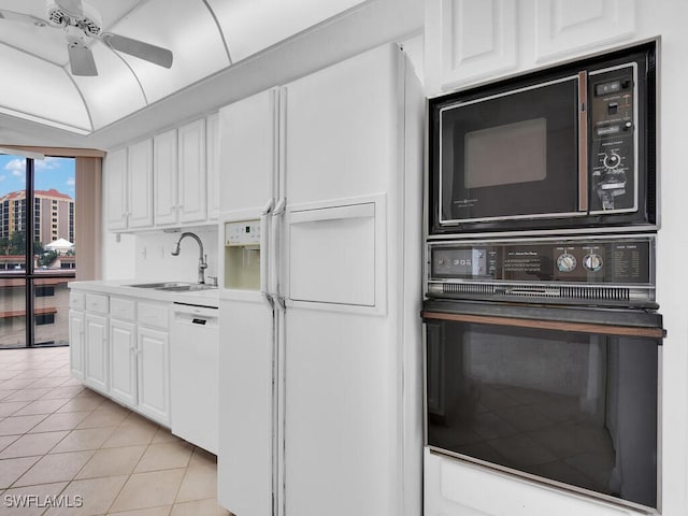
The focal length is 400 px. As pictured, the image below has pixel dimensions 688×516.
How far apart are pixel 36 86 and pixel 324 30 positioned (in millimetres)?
3194

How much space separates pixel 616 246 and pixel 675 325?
249 mm

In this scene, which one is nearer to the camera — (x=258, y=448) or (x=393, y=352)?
(x=393, y=352)

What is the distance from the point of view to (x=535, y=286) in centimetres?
126

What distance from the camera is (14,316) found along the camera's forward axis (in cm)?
509

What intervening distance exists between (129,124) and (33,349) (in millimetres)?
3393

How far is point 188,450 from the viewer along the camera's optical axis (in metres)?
2.51

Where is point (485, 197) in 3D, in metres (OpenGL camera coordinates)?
(0.48, 0.21, -1.35)

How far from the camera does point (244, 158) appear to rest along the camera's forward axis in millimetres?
1749

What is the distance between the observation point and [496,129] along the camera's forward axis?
4.38ft

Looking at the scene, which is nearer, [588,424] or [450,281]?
[588,424]

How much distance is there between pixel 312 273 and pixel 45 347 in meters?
5.27

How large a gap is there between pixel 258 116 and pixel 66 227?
4.85 metres

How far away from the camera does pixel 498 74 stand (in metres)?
1.33

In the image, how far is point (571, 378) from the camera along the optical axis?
1196 mm

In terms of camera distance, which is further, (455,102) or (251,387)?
(251,387)

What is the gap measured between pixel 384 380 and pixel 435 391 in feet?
0.76

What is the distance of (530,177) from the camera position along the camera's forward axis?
1.27 metres

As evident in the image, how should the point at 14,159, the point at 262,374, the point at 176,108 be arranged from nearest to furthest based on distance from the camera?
the point at 262,374 < the point at 176,108 < the point at 14,159

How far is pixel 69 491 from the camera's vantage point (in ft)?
6.79

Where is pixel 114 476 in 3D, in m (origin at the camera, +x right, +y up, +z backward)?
(-1.27, -1.21, -2.21)

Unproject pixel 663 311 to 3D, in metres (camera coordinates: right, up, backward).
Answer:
(0.87, -0.14, -1.09)

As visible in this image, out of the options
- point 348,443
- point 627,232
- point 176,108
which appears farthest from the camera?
point 176,108
